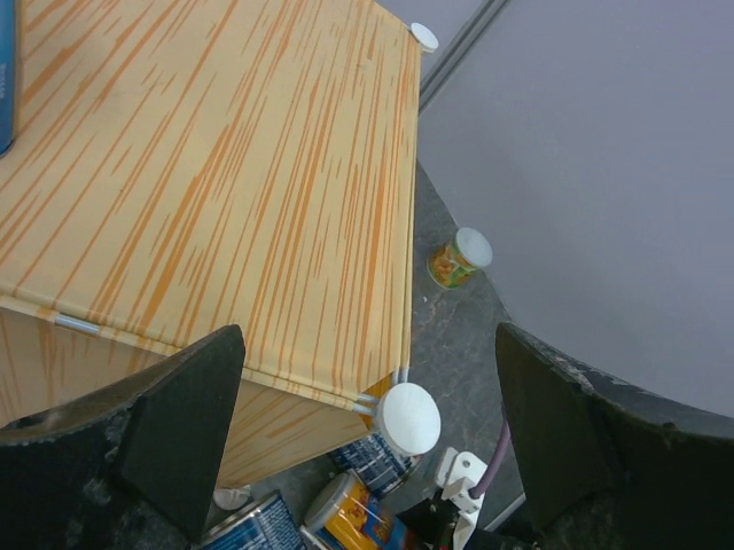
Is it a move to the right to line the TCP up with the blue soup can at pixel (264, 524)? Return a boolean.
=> false
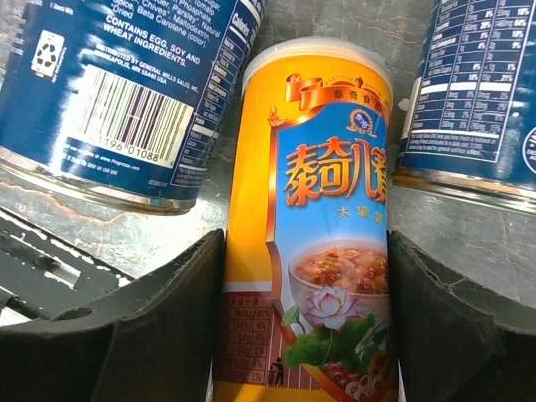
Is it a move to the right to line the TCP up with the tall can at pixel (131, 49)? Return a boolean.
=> false
